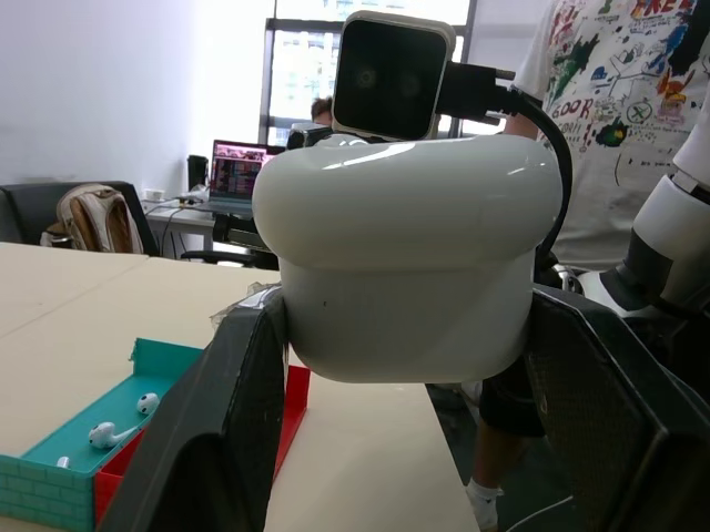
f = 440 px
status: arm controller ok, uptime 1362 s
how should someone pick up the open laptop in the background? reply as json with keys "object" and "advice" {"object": "laptop", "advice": "unplug any cables, close the lid gently, then lift it from the base with both hands"}
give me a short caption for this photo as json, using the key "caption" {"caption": "a white robot gripper with black fingers over a pale table in a bright office"}
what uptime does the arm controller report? the arm controller reports an uptime of 1362 s.
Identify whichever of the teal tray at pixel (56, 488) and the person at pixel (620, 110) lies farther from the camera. person
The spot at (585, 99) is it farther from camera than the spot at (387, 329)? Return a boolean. True
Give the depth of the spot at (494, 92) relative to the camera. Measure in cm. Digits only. 17.5
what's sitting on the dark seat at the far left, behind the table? it's a beige and brown backpack.
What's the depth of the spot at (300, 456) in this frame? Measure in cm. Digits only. 29.3
